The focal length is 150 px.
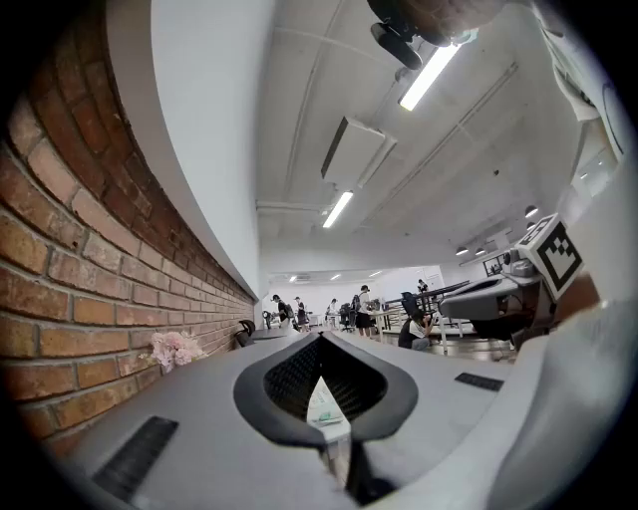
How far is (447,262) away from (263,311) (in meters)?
6.839

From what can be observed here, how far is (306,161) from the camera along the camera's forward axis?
6.915ft

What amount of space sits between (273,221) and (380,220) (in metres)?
2.868

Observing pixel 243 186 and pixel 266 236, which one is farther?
pixel 266 236

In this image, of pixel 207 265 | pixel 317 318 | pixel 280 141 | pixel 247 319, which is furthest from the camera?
pixel 317 318

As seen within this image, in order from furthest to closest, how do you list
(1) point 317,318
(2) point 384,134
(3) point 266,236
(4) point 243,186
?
(1) point 317,318 > (3) point 266,236 > (2) point 384,134 > (4) point 243,186

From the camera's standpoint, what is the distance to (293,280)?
16.683 ft

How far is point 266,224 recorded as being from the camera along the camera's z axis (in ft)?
11.255

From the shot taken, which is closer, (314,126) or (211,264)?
(211,264)

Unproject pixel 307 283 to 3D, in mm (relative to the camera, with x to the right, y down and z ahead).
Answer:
(-414, 937, 5147)

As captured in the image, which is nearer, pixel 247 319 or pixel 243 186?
pixel 243 186

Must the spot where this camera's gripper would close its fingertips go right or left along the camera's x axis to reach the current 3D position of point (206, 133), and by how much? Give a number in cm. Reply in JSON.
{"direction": "left", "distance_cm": 38.2}

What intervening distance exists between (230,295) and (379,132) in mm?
2478

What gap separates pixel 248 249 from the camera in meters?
1.738

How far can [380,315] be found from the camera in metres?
3.962

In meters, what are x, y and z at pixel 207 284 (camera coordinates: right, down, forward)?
(-0.684, 0.172, 0.792)

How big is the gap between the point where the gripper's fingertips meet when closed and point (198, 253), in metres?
0.869

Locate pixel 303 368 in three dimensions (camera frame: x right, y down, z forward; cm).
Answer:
(-1.0, 7.0, 8.1)

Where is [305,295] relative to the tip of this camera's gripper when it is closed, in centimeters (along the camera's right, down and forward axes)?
(-49.7, 131.4, 505.1)

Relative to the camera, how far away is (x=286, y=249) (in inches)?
160.31

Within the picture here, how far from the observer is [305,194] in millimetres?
2758

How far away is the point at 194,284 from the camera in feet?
2.041

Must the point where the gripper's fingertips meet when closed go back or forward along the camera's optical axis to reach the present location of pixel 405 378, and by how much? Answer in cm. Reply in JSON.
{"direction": "back", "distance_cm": 6.4}

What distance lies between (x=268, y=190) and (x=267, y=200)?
25.5 cm

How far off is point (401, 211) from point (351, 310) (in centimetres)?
308.0

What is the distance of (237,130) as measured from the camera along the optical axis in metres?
0.696

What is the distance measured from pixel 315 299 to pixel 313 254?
6.004 ft
